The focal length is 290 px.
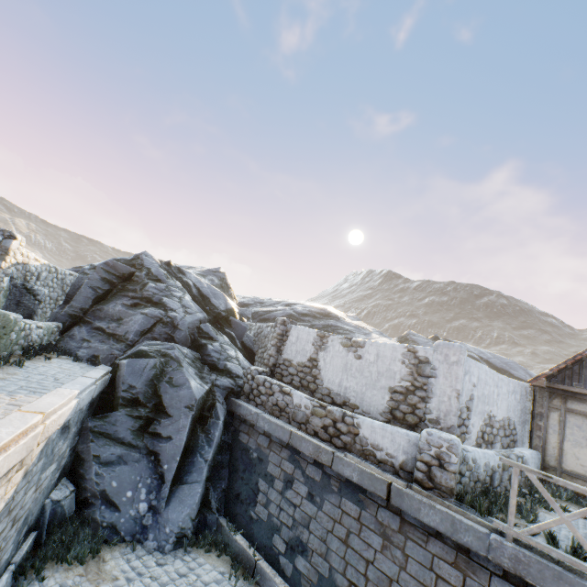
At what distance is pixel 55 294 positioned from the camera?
1184 cm

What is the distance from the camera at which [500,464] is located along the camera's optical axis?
7246 mm

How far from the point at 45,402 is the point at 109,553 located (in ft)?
13.9

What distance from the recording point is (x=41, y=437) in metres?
4.62

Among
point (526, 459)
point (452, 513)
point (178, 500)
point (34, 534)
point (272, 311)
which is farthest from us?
point (272, 311)

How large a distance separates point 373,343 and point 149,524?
752 centimetres

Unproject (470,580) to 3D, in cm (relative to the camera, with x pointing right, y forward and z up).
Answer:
(293, 488, -476)

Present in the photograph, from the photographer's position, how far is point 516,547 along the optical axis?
15.1ft

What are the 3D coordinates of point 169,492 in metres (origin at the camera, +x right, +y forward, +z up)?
(-3.32, 7.84, -5.33)

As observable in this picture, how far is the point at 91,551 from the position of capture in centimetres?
650

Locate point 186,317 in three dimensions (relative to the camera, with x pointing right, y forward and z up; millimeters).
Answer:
(-3996, 10977, -909)

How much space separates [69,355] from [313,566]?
9584 millimetres

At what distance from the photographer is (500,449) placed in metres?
8.05

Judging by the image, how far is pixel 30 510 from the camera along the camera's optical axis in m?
5.58

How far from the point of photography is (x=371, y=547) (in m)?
5.92

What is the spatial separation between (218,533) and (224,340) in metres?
6.18

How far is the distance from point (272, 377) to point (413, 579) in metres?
6.63

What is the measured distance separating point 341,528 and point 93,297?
37.9 feet

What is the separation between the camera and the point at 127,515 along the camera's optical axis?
7277 mm

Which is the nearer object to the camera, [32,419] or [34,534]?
[32,419]

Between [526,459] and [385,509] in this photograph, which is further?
[526,459]

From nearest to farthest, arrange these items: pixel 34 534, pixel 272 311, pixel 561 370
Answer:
pixel 34 534
pixel 561 370
pixel 272 311
